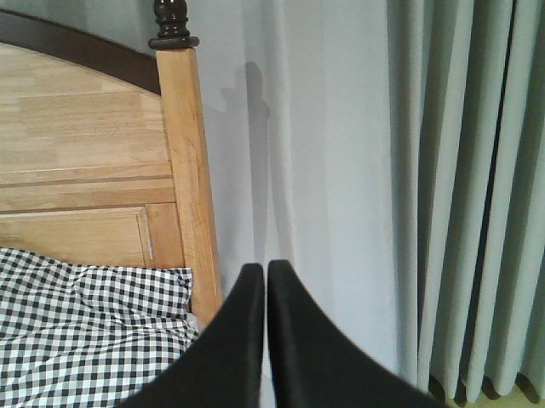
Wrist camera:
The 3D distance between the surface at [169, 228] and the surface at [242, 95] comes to 33.0 centimeters.
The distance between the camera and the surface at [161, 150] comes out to 82.6 centimeters.
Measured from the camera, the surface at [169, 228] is 87.6 centimeters away.
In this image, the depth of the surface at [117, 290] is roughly 85.5 centimeters.
